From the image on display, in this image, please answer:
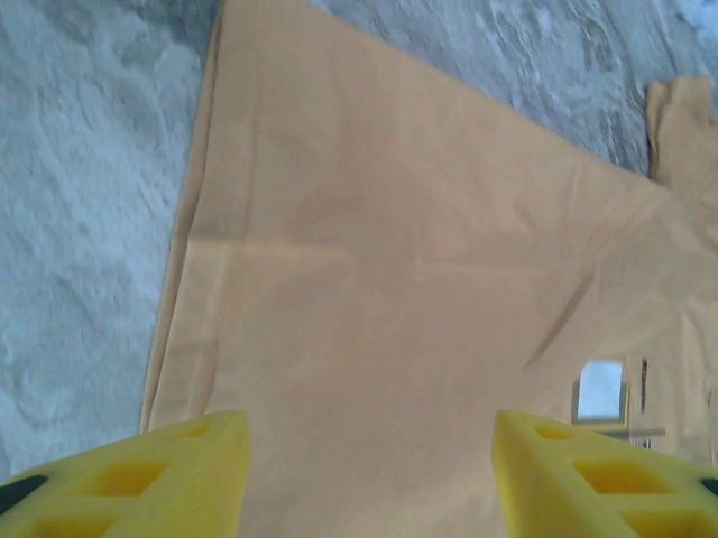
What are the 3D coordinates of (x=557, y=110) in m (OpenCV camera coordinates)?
(0.140, -0.116, 0.317)

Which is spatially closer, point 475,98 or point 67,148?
point 67,148

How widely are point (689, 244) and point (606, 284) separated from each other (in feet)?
0.475

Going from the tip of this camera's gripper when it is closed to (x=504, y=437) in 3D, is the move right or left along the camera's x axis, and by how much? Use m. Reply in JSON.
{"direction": "right", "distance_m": 0.026}

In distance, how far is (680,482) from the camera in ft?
0.203

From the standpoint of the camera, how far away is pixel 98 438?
0.167 m

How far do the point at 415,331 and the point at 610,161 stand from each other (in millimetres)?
233

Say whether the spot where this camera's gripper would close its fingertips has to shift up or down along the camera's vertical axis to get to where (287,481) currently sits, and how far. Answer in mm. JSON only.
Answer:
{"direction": "down", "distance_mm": 64}

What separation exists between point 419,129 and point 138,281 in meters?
0.166

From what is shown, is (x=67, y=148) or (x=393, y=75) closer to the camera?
(x=67, y=148)

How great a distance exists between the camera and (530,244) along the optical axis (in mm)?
297

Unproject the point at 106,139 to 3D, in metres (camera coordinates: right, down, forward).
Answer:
(-0.101, -0.051, 0.171)

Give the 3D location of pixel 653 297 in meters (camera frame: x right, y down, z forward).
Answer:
(0.251, 0.024, 0.378)

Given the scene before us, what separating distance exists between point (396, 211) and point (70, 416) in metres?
0.173

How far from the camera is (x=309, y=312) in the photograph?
0.212m

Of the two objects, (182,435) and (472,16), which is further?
(472,16)

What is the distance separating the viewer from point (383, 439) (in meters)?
0.232

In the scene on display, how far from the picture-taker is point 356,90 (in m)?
0.230

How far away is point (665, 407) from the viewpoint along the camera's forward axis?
383 millimetres

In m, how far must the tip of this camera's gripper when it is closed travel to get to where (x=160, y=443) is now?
0.041

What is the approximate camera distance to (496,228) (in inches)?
11.06

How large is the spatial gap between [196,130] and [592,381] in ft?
1.035

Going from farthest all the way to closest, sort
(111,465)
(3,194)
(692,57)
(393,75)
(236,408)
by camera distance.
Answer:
(692,57) > (393,75) > (236,408) > (3,194) > (111,465)

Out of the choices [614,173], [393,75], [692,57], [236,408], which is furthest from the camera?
[692,57]

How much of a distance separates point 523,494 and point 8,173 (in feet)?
0.619

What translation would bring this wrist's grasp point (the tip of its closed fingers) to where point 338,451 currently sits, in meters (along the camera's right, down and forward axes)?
(-0.014, 0.055, 0.125)

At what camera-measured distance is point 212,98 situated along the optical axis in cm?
19.2
